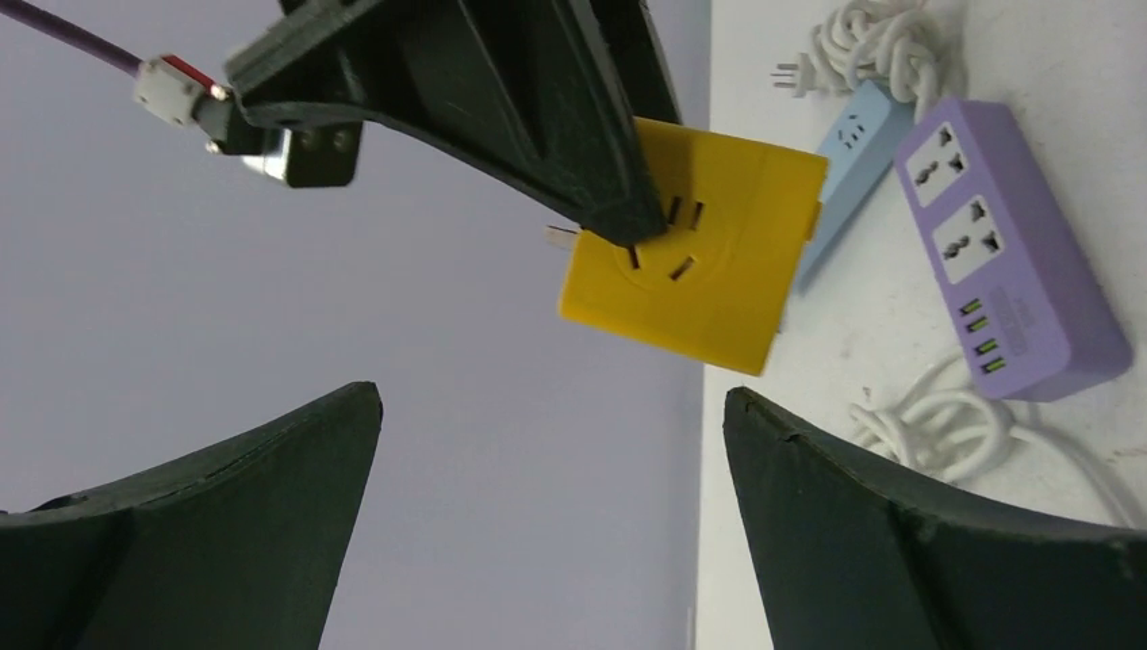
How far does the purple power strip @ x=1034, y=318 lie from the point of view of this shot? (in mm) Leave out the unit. 252
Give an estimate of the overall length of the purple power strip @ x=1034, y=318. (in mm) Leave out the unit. 160
